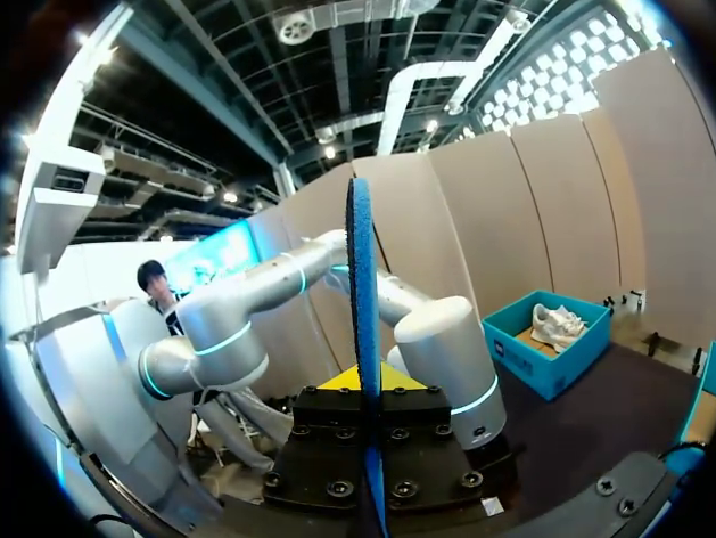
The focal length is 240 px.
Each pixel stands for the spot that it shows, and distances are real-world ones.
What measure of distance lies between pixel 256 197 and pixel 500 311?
698.1cm

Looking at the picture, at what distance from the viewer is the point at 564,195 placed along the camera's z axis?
137.7 cm

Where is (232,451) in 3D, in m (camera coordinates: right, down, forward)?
(-0.926, 1.282, 1.160)

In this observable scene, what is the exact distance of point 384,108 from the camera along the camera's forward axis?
437.1cm

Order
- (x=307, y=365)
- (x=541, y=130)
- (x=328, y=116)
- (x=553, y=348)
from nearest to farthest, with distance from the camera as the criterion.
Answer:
1. (x=553, y=348)
2. (x=541, y=130)
3. (x=307, y=365)
4. (x=328, y=116)

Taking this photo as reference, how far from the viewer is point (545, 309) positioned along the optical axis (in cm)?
64.3

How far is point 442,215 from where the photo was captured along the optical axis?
1886 millimetres

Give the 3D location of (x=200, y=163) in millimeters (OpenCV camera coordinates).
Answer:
(-3579, -2381, 4181)

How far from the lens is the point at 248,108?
3.744 metres

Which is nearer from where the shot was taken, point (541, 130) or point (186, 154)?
point (541, 130)

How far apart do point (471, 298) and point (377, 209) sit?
116.8 centimetres

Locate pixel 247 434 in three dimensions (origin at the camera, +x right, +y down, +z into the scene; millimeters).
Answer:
(-1055, 1510, 1653)

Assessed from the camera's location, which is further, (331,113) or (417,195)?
(331,113)

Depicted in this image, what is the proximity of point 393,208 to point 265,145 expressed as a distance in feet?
15.696

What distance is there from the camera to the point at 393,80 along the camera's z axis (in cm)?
337.7

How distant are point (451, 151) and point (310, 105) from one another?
13.507 ft

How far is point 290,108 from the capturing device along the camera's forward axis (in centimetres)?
420.7

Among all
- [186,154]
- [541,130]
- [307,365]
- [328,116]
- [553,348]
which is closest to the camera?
[553,348]

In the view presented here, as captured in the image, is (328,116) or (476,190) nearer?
(476,190)

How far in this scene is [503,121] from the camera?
392.3 centimetres

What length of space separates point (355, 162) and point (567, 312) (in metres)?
1.574

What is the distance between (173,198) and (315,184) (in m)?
4.971

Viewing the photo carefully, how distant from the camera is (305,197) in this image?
1.852 m
